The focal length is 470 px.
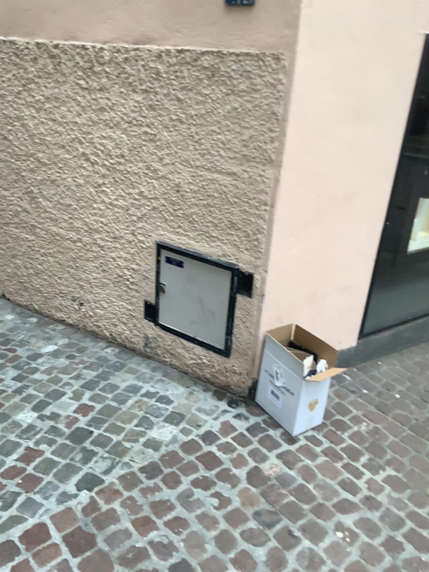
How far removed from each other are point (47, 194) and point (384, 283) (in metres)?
2.17

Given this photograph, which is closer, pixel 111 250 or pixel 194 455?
pixel 194 455

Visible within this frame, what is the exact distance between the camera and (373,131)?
87.4 inches

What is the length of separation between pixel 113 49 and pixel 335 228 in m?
1.44

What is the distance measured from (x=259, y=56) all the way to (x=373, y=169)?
79cm

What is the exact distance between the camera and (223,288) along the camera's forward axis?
8.03ft

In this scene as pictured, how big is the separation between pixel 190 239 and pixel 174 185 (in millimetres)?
286

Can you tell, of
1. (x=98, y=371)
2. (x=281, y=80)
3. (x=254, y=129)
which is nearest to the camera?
(x=281, y=80)

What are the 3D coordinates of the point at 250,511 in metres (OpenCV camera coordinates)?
(0.15, 0.93, 1.89)

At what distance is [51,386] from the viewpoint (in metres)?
2.61

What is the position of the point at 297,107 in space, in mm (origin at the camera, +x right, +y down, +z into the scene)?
(361, -745, 2043)

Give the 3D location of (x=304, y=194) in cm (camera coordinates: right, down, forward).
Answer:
(42, -40, 222)

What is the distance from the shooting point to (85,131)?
8.75 ft

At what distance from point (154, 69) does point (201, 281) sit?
1073 millimetres

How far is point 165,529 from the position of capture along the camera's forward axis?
5.86ft

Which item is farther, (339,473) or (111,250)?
(111,250)

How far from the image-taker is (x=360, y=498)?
6.63ft

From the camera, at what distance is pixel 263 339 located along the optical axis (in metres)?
2.44

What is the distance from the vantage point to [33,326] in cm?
330

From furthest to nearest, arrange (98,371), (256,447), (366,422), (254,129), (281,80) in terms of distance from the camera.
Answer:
(98,371) → (366,422) → (256,447) → (254,129) → (281,80)

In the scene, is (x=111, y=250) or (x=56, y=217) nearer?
(x=111, y=250)

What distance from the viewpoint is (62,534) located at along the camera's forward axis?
1.73 metres

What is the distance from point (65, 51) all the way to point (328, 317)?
6.73 feet
